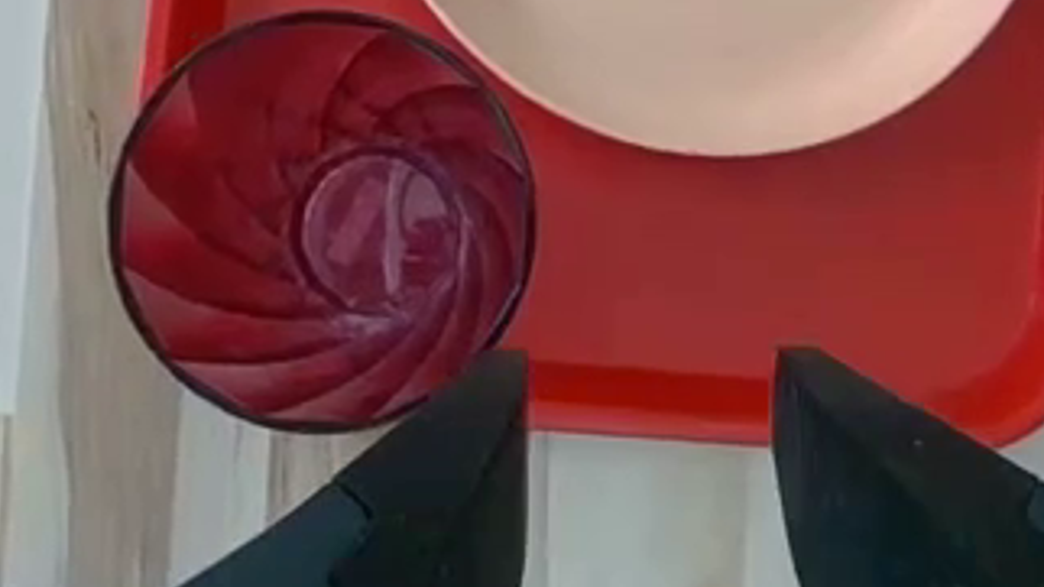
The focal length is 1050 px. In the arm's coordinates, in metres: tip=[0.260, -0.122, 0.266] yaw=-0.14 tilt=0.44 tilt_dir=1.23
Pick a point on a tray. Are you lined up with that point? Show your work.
Tray: pixel (902, 244)
Where the gripper would land: (527, 334)
Error right in the picture: about 0.145 m
Error up in the picture: about 0.034 m
Picture right, in the arm's axes = (cos(yaw), sin(yaw)) = (cos(-0.14), sin(-0.14)) = (0.990, -0.140)
Picture up, in the arm's axes = (-sin(yaw), cos(yaw)) = (0.140, 0.990)
Move = error right * picture right + error up * picture up = 0.145 * (0.990, -0.140) + 0.034 * (0.140, 0.990) = (0.148, 0.013) m
Target = tip + move = (0.260, -0.122) + (0.148, 0.013) = (0.408, -0.109) m
Length of the move = sqrt(0.148^2 + 0.013^2) = 0.149 m
Lined up (within 0.02 m)? 0.149 >= 0.02, so no
